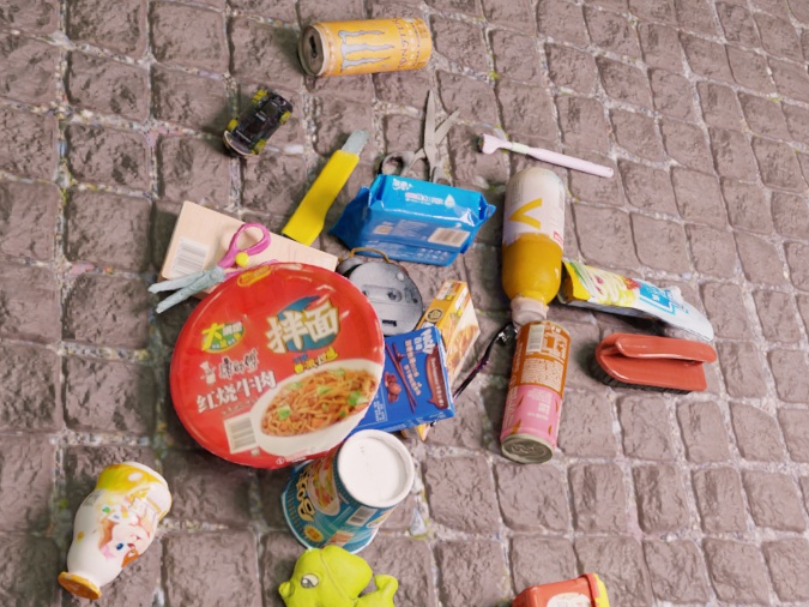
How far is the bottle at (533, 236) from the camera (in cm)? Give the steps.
Edge pixels: (537, 166), (526, 324)
Real size across the line of sight ≈ 17.5 cm
Size in pixels = sqrt((537 - 526)^2 + (324 - 166)^2) = 158 px
Focal length ≈ 1100 px
Depth = focal length * real size / size in pixels = 1100 * 17.5 / 158 = 121.8 cm
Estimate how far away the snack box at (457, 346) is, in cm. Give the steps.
Edge pixels: (460, 280), (419, 439)
Real size across the line of sight ≈ 16.3 cm
Size in pixels = sqrt((460 - 419)^2 + (439 - 280)^2) = 164 px
Depth = focal length * real size / size in pixels = 1100 * 16.3 / 164 = 109.3 cm
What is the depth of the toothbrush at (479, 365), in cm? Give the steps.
Edge pixels: (516, 327), (452, 395)
Real size across the line of sight ≈ 9.6 cm
Size in pixels = sqrt((516 - 452)^2 + (395 - 327)^2) = 93 px
Depth = focal length * real size / size in pixels = 1100 * 9.6 / 93 = 113.5 cm
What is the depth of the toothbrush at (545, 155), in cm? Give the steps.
Edge pixels: (480, 142), (612, 169)
Real size across the line of sight ≈ 16.3 cm
Size in pixels = sqrt((612 - 480)^2 + (169 - 142)^2) = 135 px
Depth = focal length * real size / size in pixels = 1100 * 16.3 / 135 = 132.8 cm
